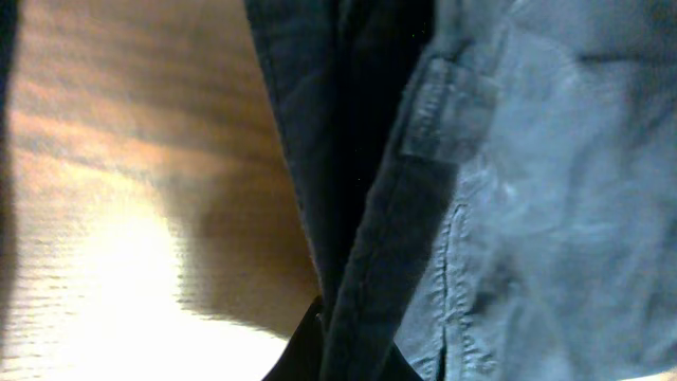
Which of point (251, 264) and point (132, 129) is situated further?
point (251, 264)

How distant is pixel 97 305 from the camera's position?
15.4cm

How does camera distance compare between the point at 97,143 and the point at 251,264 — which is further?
the point at 251,264

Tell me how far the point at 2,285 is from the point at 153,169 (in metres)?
0.074

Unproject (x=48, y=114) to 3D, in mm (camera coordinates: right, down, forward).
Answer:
(-120, -31, 140)

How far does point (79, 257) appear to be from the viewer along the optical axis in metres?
0.149

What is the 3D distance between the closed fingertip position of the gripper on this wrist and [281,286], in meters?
0.097

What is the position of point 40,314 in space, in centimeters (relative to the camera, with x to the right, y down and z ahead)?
(-12.9, 5.3, 14.6)

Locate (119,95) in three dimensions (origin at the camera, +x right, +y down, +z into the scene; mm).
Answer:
(-97, -41, 148)

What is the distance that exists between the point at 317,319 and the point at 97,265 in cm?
12.8

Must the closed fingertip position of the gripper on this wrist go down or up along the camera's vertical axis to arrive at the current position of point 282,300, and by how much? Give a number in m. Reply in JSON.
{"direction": "down", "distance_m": 0.026}

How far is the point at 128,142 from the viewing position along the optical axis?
0.497 feet

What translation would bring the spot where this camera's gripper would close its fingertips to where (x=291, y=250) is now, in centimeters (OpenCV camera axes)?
(-2.6, -0.2, 9.1)

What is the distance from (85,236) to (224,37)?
0.360 feet

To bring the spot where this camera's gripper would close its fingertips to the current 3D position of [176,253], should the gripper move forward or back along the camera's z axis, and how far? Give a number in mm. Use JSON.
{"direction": "forward", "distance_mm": 69}

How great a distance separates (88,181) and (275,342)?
0.121 meters

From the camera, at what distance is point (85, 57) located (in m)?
0.142

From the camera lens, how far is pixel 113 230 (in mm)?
153

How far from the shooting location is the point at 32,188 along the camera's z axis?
140 millimetres

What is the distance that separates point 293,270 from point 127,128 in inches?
4.14

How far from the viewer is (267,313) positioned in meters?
0.184

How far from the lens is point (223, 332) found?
0.579ft

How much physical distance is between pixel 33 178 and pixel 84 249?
0.035m

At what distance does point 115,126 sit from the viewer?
0.149 m
